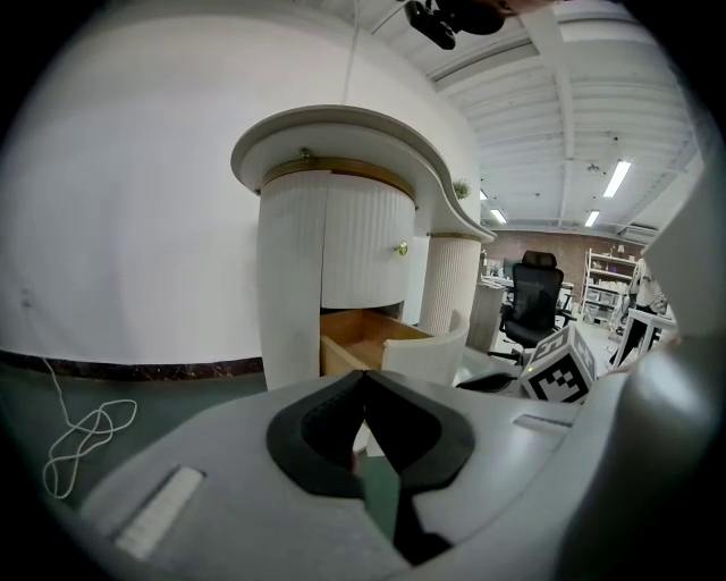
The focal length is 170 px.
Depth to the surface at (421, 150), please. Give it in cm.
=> 21.9 cm
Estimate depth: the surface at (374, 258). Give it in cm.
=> 28.9 cm
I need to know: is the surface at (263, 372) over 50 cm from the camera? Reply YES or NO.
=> YES
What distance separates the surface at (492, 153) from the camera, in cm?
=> 203.4 cm
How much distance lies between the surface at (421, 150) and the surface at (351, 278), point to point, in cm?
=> 23.9 cm
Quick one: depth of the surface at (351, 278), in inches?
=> 11.0 in
